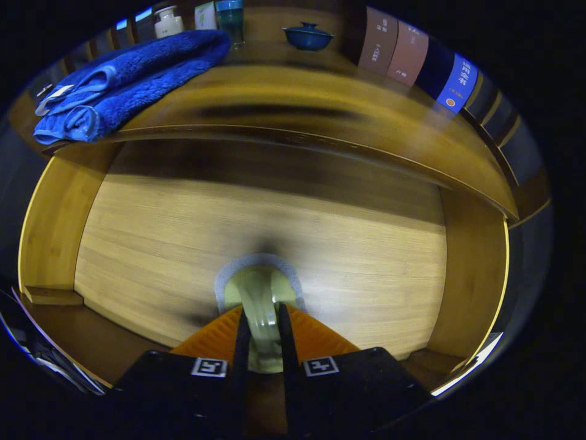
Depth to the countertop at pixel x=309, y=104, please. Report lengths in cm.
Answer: 9.5 centimetres
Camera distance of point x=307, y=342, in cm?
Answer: 8.5 centimetres
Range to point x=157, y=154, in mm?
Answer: 207 millimetres
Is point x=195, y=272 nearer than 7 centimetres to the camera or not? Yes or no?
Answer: no
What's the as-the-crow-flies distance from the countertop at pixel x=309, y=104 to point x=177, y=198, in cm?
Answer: 17.5 centimetres
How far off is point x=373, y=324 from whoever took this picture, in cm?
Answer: 17.5 centimetres
